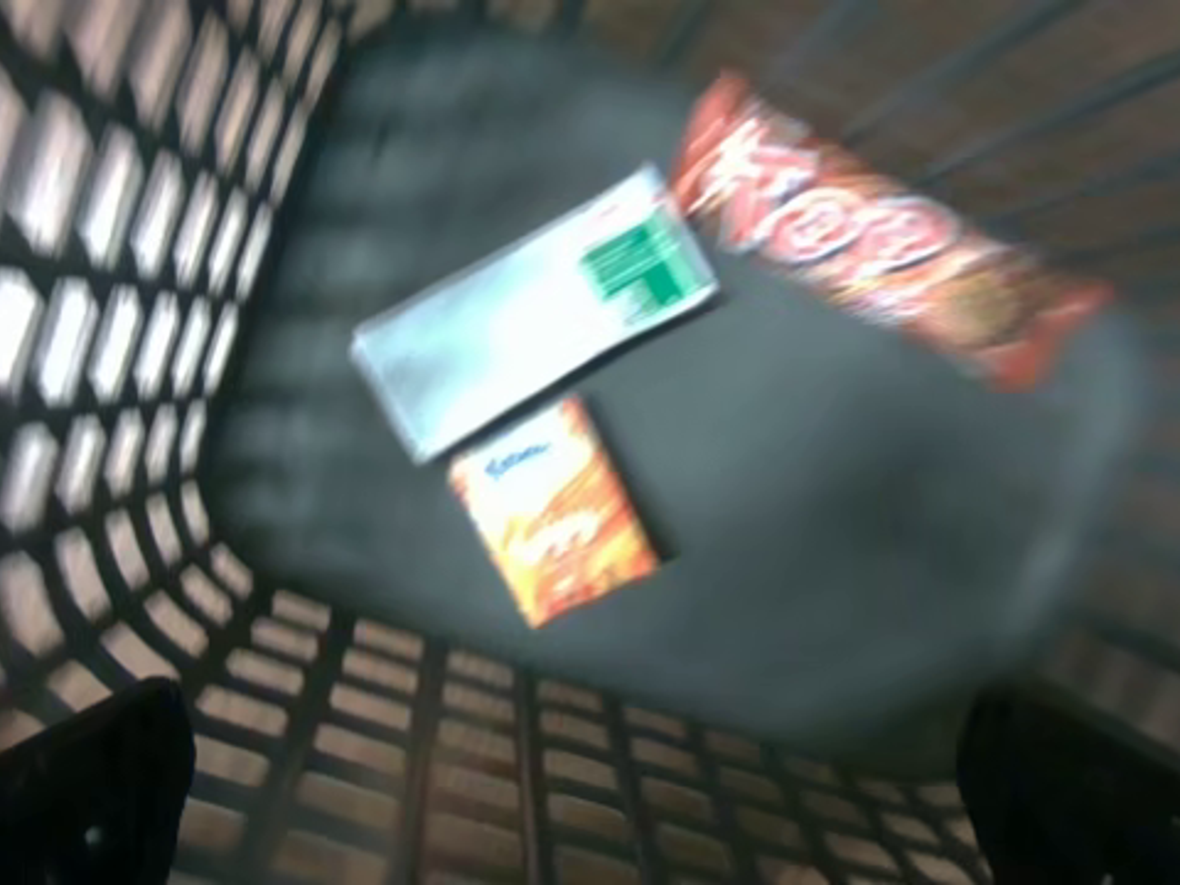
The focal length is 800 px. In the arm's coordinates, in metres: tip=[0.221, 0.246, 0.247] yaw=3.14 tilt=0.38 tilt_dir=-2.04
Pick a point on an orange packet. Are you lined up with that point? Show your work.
Orange packet: at (539, 487)
Where the gripper would land: (470, 466)
Gap right in the picture ≈ 0.026 m
Gap up in the picture ≈ -0.008 m
Picture right, in the arm's axes = (cos(yaw), sin(yaw)) = (cos(3.14), sin(3.14)) = (-1.000, 0.002)
Picture up, in the arm's axes = (-sin(yaw), cos(yaw)) = (-0.002, -1.000)
Move = gap right × picture right + gap up × picture up = 0.026 × (-1.000, 0.002) + (-0.008) × (-0.002, -1.000) = (-0.026, 0.008) m
Target = tip + move = (0.221, 0.246) + (-0.026, 0.008) = (0.195, 0.254) m
Length of the move = √((-0.026)² + 0.008²) = 0.027 m
Lined up (within 0.02 m)? 0.027 ≥ 0.02, so no
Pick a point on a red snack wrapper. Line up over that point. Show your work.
Red snack wrapper: at (773, 188)
Where the gripper would land: (470, 466)
Gap right in the picture ≈ 0.113 m
Gap up in the picture ≈ 0.104 m
Picture right, in the arm's axes = (cos(yaw), sin(yaw)) = (cos(3.14), sin(3.14)) = (-1.000, 0.002)
Picture up, in the arm's axes = (-sin(yaw), cos(yaw)) = (-0.002, -1.000)
Move = gap right × picture right + gap up × picture up = 0.113 × (-1.000, 0.002) + 0.104 × (-0.002, -1.000) = (-0.113, -0.104) m
Target = tip + move = (0.221, 0.246) + (-0.113, -0.104) = (0.108, 0.142) m
Length of the move = √((-0.113)² + (-0.104)²) = 0.154 m
Already lined up (within 0.02 m)? 0.154 ≥ 0.02, so no
